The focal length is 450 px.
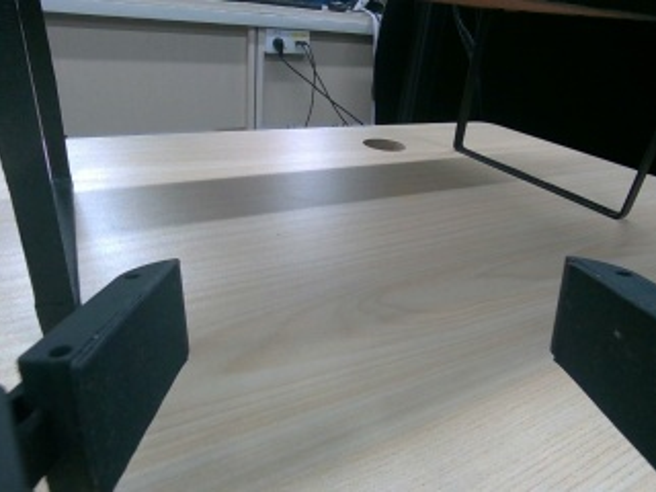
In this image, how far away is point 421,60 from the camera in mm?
1454

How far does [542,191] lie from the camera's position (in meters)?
0.433

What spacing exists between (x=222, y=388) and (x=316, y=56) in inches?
61.39

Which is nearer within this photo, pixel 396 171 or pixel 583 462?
pixel 583 462

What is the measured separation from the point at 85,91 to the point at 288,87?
2.085ft

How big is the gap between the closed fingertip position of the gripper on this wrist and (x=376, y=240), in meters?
0.197

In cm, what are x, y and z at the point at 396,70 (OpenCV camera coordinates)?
(25.0, -63.6, 161.1)

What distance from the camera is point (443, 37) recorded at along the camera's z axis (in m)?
1.411

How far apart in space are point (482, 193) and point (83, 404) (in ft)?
1.304

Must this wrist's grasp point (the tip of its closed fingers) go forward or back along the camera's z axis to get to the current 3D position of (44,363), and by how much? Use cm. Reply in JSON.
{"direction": "back", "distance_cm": 5.4}

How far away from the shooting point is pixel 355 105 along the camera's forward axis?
1.725 metres

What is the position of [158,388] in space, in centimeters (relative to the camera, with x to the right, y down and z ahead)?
(-3.2, 2.7, 8.4)

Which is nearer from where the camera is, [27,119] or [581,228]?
[27,119]

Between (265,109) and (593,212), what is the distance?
1.336 metres

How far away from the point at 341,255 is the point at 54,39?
1316mm

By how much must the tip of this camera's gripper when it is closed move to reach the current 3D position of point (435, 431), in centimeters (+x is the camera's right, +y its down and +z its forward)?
(3.0, 6.3, 5.6)

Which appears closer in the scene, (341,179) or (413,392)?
(413,392)

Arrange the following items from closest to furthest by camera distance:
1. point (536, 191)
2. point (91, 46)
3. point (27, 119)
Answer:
1. point (27, 119)
2. point (536, 191)
3. point (91, 46)

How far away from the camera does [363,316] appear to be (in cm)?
23.1

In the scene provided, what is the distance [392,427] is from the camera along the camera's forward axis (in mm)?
169

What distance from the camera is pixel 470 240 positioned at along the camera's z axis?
320mm

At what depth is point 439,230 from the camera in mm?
332

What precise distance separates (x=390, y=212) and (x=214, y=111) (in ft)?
4.195

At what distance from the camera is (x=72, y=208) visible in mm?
315

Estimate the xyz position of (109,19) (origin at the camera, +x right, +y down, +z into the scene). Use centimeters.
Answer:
(-60.8, -63.1, 124.0)

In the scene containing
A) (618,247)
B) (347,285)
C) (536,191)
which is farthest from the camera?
(536,191)

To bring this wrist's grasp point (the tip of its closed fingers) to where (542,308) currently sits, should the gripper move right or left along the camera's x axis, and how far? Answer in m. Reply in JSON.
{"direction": "right", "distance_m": 0.110}
